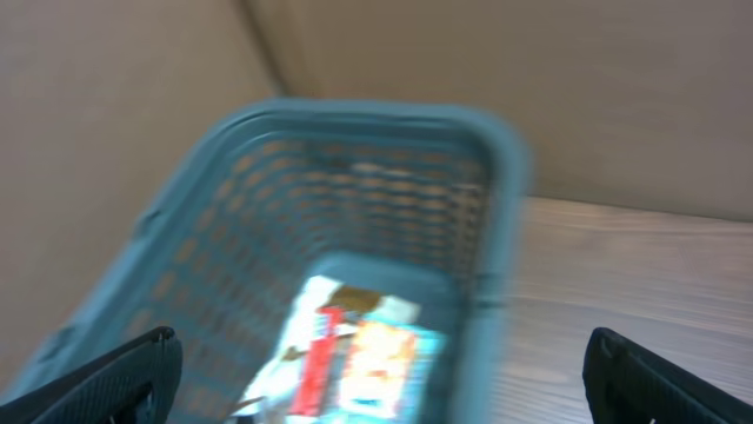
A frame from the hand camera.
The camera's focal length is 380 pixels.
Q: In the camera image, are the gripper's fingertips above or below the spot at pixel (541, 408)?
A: above
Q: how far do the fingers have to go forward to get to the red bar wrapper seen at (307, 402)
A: about 8.8 in
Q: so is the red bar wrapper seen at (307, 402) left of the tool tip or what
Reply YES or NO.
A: YES
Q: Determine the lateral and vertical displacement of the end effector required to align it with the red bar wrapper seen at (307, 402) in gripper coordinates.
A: left: 3.1 in / down: 12.2 in
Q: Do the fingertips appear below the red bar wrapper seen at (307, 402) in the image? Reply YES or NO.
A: NO
